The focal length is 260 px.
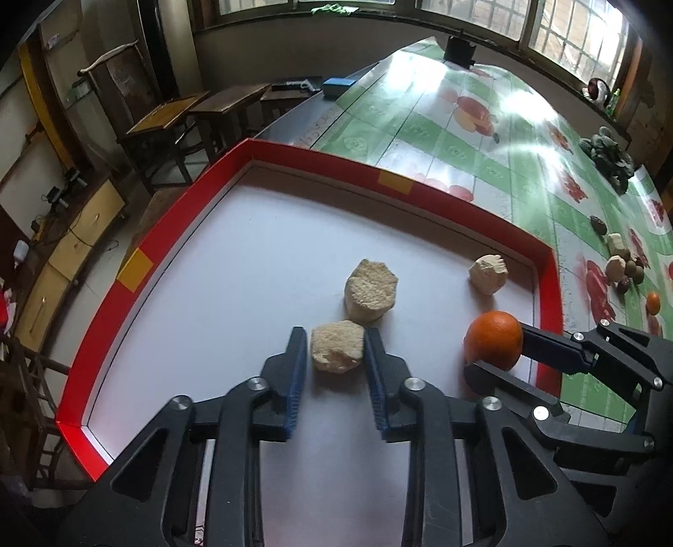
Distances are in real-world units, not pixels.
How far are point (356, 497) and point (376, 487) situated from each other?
0.036 ft

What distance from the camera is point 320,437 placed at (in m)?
0.108

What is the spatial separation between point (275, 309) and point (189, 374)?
6.3cm

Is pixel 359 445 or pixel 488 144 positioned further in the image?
pixel 488 144

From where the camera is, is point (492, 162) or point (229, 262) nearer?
point (229, 262)

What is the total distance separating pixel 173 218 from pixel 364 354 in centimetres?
14.5

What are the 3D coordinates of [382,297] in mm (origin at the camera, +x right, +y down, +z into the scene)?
(24, 11, 127)

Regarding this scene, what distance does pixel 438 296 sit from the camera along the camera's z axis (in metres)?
0.150

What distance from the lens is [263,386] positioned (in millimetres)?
76

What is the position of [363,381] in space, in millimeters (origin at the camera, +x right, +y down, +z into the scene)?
(15, 53, 122)

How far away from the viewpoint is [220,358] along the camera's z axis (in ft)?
0.413

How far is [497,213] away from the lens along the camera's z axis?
0.203m

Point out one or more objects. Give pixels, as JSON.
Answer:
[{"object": "tiny orange fruit", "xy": [653, 304]}]

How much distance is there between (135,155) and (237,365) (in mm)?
1557

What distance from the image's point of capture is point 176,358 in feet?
0.405

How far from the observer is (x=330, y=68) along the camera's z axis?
109.7 cm

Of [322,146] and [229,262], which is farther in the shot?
[322,146]

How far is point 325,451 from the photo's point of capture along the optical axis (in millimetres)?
104
